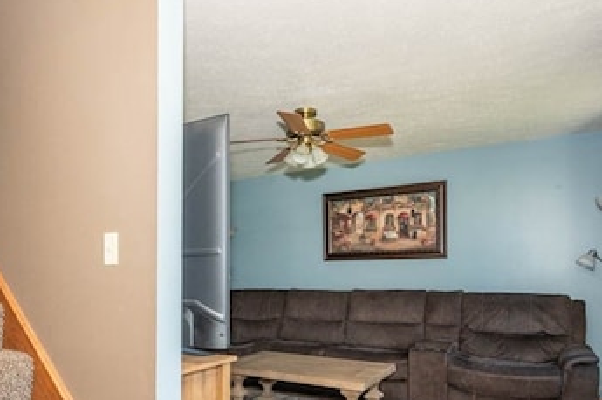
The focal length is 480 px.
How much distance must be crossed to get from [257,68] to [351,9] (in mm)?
772

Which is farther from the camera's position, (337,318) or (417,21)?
(337,318)

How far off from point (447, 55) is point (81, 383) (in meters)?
2.36

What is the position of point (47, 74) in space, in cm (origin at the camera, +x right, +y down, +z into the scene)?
(-96, -47, 181)

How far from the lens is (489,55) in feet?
8.84

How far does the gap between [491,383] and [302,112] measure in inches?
92.6

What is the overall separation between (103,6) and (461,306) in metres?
3.71

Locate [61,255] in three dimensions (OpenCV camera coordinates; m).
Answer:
(-0.87, 0.20, 1.66)

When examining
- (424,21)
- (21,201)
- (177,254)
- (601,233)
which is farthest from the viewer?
(601,233)

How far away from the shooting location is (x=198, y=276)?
1.66 metres

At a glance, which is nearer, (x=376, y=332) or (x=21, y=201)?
(x=21, y=201)

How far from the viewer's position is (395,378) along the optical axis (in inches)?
151

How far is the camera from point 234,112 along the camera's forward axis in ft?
11.7

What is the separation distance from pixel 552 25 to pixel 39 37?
2240 mm

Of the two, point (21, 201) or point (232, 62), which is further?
point (232, 62)

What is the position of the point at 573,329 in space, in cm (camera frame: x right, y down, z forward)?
(214, 104, 383)

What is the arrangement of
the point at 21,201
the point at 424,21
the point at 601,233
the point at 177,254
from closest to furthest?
the point at 177,254
the point at 21,201
the point at 424,21
the point at 601,233

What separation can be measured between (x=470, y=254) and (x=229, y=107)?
2.62 meters

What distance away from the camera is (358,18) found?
2321 mm

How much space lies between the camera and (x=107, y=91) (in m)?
1.61

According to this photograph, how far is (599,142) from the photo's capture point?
4171mm

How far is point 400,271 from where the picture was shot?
4872 millimetres

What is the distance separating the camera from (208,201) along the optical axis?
1.66 m
